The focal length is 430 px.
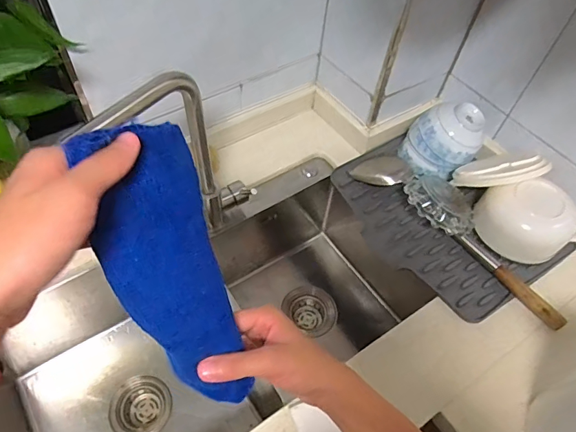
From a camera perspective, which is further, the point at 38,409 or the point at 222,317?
the point at 38,409

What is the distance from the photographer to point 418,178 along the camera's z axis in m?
0.753

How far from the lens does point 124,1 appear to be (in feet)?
1.889

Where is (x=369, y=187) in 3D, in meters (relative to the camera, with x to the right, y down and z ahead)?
(0.146, -0.052, 0.790)

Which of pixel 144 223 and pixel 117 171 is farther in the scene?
pixel 144 223

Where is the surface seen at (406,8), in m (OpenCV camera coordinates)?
(0.174, -0.307, 0.650)

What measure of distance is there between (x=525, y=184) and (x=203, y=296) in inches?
23.38

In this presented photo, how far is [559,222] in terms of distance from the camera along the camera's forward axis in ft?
2.314

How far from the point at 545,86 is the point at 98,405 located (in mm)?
920

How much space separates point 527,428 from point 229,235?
0.814 metres

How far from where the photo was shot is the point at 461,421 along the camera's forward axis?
589mm

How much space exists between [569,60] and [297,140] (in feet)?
1.553

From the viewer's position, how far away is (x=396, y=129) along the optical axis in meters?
0.862

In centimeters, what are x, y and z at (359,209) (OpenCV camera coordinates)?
(13.0, -1.1, 79.8)

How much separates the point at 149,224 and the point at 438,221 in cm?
55.0

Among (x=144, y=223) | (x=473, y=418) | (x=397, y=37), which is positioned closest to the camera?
(x=144, y=223)

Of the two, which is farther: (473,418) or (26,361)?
(26,361)

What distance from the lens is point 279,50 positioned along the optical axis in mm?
798

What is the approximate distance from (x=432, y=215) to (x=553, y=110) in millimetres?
247

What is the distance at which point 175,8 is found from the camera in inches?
24.85

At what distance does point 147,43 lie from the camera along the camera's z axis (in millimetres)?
633

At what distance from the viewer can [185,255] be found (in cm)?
29.4

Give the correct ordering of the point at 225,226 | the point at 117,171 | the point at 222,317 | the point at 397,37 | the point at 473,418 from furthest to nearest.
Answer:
the point at 225,226, the point at 397,37, the point at 473,418, the point at 222,317, the point at 117,171
